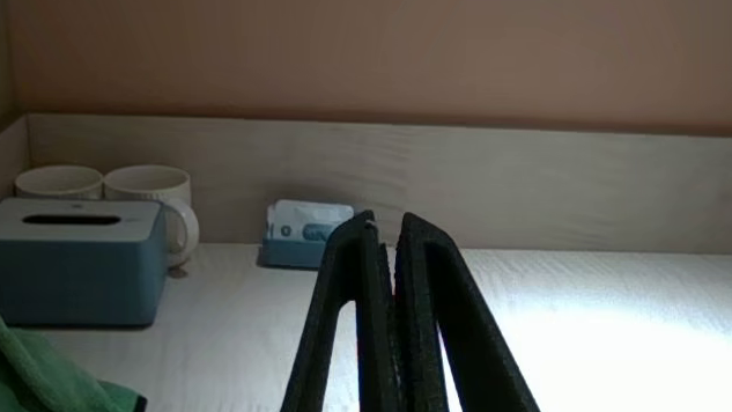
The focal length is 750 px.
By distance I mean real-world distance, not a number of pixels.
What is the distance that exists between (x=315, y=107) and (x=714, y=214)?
1.663 feet

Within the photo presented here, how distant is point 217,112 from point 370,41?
0.610 ft

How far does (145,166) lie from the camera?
83.5cm

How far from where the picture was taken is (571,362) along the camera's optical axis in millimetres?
688

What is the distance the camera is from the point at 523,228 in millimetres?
927

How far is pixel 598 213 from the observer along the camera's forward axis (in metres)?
0.932

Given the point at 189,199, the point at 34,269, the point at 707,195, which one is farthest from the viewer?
the point at 707,195

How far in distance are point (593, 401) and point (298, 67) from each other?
462 millimetres

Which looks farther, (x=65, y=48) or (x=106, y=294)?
(x=65, y=48)

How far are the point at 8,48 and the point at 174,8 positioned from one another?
17.6 centimetres

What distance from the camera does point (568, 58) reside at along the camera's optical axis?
0.885 metres

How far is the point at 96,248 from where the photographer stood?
2.112ft

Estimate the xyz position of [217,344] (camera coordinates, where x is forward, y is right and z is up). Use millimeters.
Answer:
(669, -134, -125)

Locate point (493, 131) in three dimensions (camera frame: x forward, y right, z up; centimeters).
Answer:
(88.0, 14.3, 8.3)

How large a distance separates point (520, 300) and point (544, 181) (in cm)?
17.0

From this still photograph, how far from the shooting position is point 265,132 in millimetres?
845

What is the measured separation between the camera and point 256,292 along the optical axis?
30.56 inches

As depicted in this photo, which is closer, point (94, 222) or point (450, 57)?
point (94, 222)

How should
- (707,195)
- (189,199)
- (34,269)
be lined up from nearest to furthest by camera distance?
(34,269) → (189,199) → (707,195)

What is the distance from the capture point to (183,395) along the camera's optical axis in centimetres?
59.1

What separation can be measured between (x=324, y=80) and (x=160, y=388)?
0.402m

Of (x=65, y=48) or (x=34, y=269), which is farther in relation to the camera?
(x=65, y=48)

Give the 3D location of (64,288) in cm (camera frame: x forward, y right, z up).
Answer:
(65.2, -26.9, -7.4)
